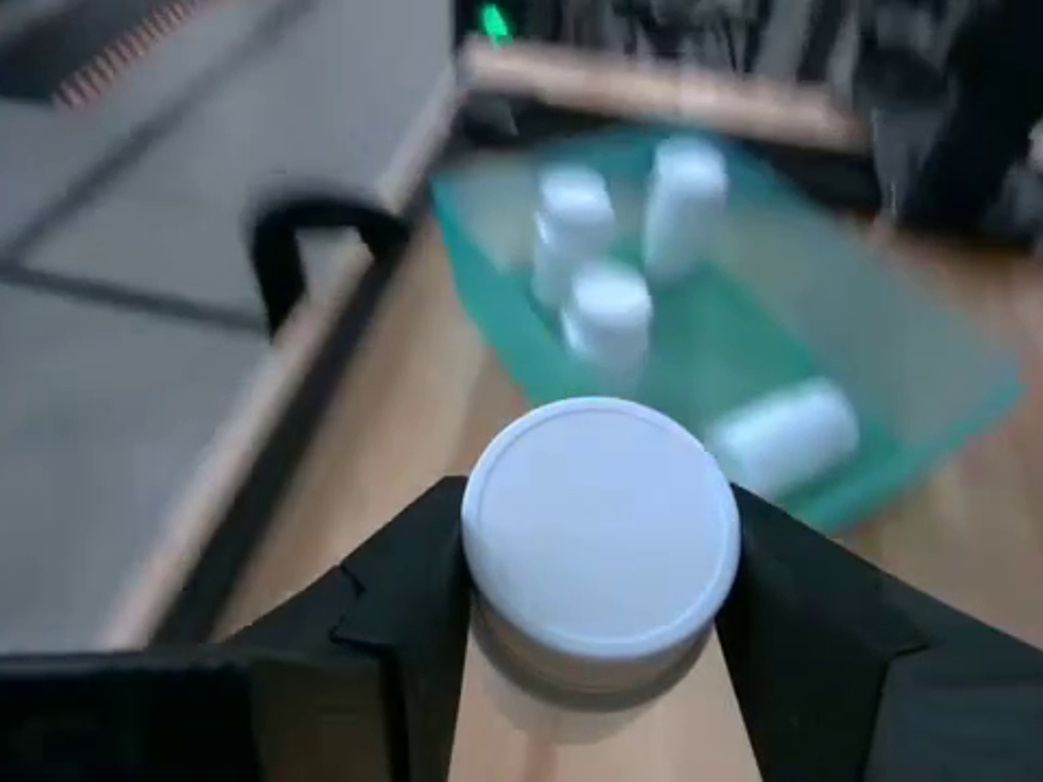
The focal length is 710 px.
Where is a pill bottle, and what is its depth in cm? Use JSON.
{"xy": [600, 541], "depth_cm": 9.0}
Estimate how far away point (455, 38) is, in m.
2.01
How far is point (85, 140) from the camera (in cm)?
216.7
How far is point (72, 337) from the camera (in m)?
1.60
